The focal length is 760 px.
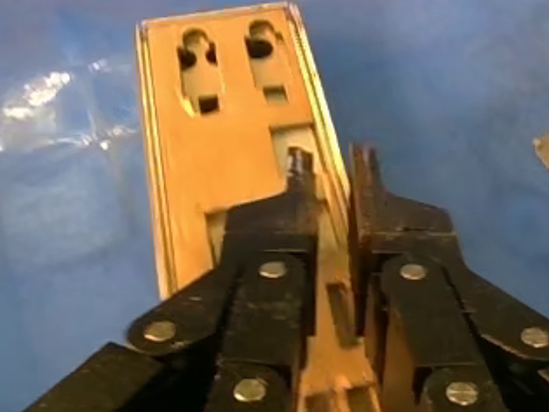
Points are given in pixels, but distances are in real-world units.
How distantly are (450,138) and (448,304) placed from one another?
101 millimetres

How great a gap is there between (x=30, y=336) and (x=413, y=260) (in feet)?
0.317

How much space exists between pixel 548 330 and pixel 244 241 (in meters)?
0.053

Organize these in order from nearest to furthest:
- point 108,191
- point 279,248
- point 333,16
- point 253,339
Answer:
point 253,339 → point 279,248 → point 108,191 → point 333,16

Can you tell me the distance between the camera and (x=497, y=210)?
7.64 inches

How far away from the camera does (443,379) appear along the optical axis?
0.096 m

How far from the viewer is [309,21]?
0.769 feet

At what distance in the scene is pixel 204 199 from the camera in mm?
174

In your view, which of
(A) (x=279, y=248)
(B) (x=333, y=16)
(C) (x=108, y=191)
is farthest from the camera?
(B) (x=333, y=16)

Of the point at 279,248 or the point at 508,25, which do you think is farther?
the point at 508,25

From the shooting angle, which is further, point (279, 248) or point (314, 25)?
point (314, 25)

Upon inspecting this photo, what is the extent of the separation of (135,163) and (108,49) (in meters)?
0.044

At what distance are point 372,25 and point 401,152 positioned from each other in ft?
0.163

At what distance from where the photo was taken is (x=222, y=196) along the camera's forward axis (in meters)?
0.174

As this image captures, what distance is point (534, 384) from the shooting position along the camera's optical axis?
10.1cm

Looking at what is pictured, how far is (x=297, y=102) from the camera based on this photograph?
18.7cm

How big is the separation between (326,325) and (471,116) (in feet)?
0.286

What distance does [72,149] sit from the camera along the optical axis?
208 mm

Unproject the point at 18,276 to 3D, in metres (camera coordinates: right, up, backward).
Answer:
(-0.062, -0.017, -0.187)

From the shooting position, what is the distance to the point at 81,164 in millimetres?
205

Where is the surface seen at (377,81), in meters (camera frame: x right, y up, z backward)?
(0.030, 0.037, -0.219)

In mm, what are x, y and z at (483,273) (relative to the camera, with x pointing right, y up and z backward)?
(51, -16, -184)

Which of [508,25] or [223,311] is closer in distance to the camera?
[223,311]
